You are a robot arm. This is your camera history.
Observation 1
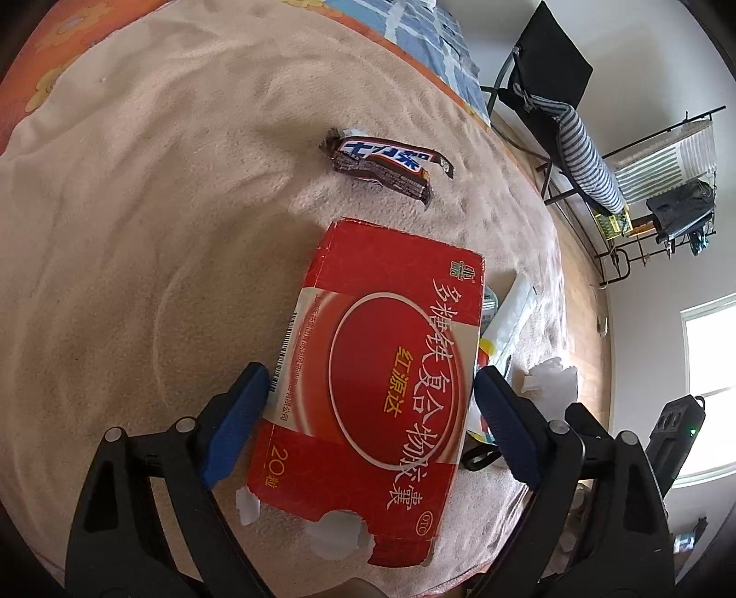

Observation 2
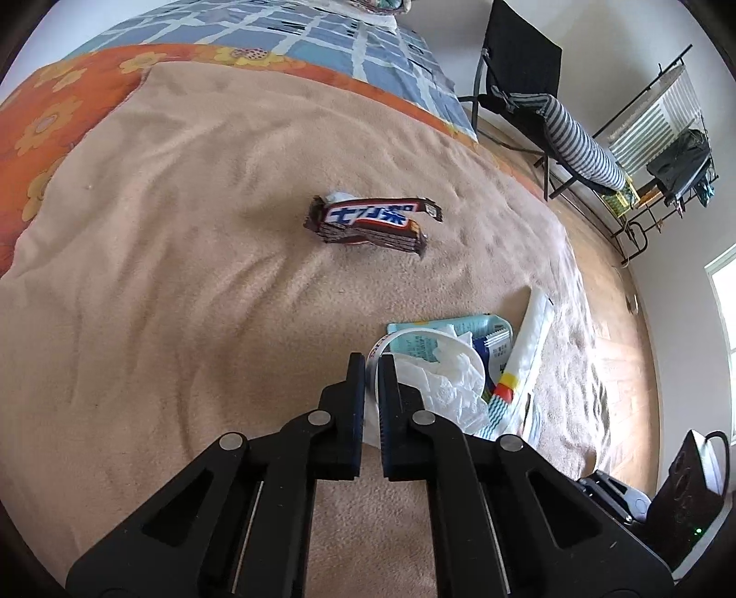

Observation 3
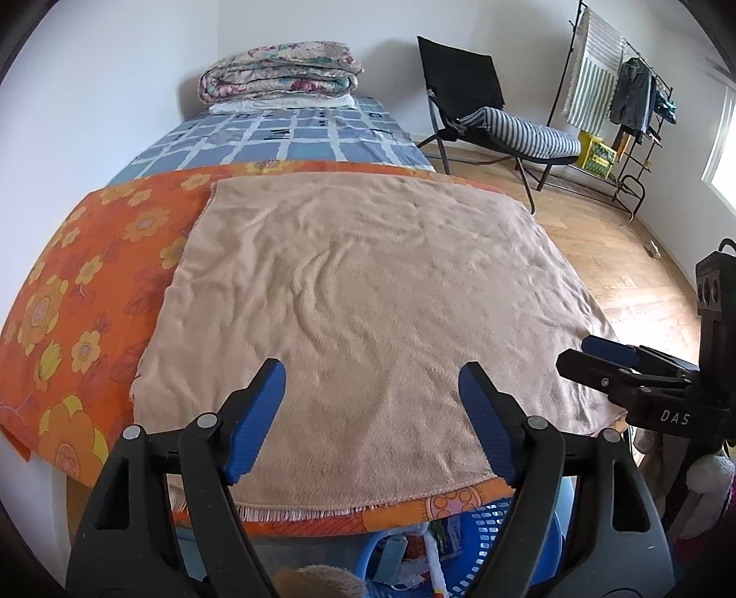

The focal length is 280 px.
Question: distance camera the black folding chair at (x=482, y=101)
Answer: 1.245 m

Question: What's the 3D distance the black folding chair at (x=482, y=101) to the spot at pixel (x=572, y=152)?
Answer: 0.645 m

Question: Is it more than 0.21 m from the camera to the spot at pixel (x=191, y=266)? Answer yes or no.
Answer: Yes

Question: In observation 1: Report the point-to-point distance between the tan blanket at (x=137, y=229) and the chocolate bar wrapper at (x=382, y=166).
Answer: 0.130 m

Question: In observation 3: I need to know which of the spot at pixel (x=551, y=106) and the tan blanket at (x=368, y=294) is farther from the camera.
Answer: The spot at pixel (x=551, y=106)

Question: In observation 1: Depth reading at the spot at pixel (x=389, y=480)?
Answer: 0.089 m

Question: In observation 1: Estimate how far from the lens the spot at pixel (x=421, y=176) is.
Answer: 0.158 m

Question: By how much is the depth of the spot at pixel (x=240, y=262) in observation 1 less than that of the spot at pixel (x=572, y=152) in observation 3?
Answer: 0.753 m

